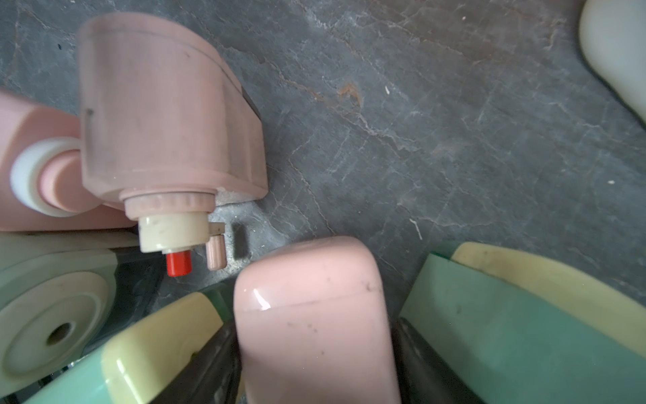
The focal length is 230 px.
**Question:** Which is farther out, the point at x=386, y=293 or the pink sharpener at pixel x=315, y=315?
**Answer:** the point at x=386, y=293

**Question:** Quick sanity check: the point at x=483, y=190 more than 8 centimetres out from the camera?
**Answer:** yes

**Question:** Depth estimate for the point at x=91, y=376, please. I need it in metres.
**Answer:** 0.078 metres

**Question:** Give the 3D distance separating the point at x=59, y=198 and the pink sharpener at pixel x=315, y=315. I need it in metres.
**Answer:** 0.120 metres

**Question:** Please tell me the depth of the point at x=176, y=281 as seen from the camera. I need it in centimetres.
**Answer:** 15.9 centimetres

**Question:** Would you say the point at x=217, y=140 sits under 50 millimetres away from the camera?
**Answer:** no

